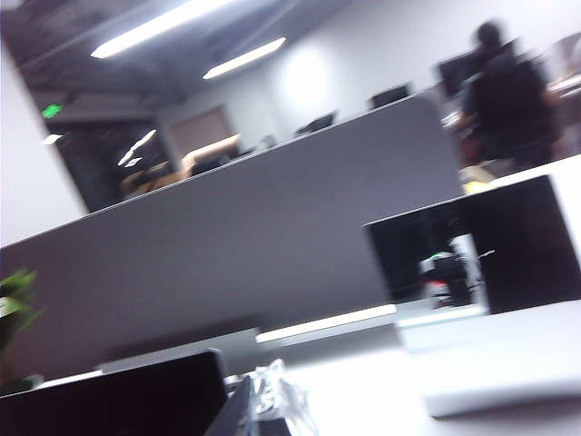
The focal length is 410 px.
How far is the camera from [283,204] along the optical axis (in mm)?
714

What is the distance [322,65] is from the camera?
459.8 centimetres

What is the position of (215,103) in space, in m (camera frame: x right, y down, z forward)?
(-1.001, -1.421, 5.171)

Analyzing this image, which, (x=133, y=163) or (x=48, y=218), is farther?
(x=133, y=163)

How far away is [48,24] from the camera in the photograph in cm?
407.3

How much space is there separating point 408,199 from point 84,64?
5261 millimetres

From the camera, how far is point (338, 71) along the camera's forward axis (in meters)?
4.56

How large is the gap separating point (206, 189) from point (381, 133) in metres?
0.32

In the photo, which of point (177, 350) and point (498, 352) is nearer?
point (498, 352)

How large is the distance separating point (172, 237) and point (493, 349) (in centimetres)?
56.3

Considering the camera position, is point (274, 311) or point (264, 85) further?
point (264, 85)

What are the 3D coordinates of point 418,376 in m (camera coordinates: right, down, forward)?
(0.140, 0.181, 0.470)

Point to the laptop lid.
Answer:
(110, 403)

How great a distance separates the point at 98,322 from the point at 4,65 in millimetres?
2660

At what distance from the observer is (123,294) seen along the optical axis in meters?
0.84

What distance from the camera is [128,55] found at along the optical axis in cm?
510.2

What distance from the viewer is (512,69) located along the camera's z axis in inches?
112.12

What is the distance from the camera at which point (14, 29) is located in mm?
3864
